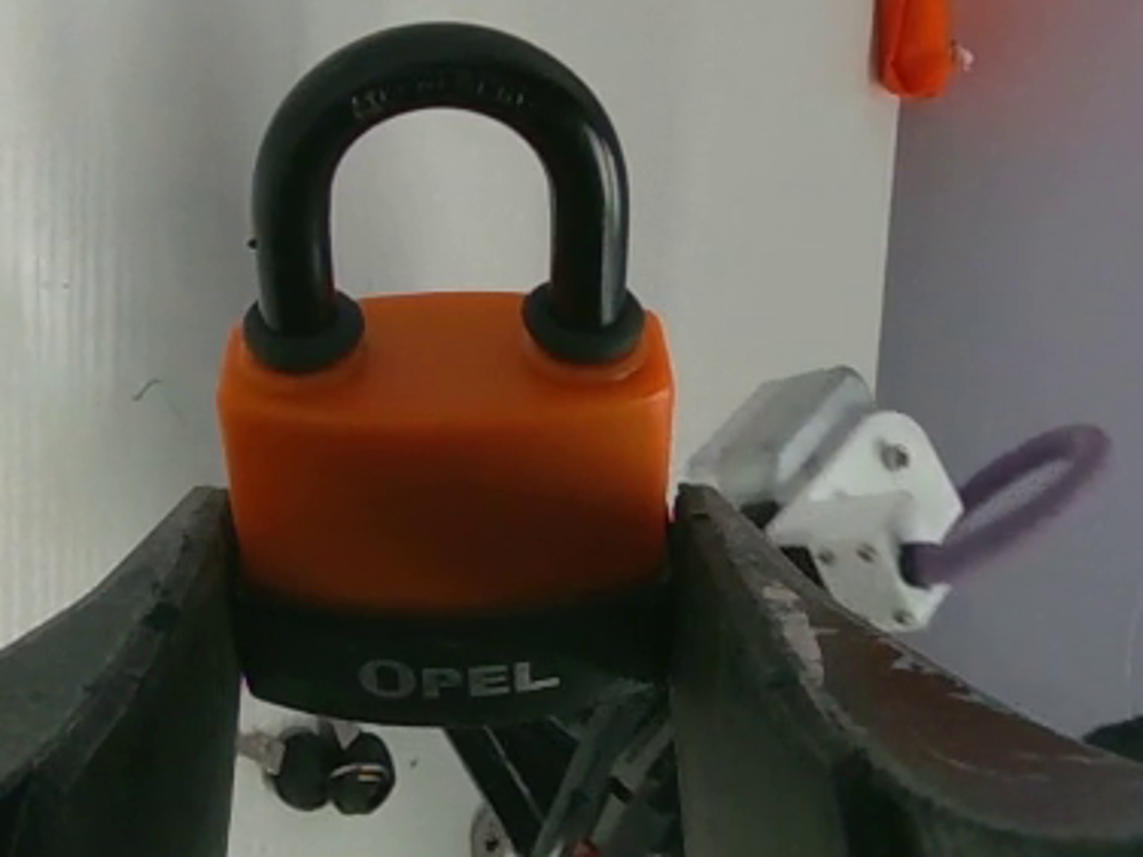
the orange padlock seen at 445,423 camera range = 11.8 centimetres
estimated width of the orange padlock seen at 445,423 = 4.1 centimetres
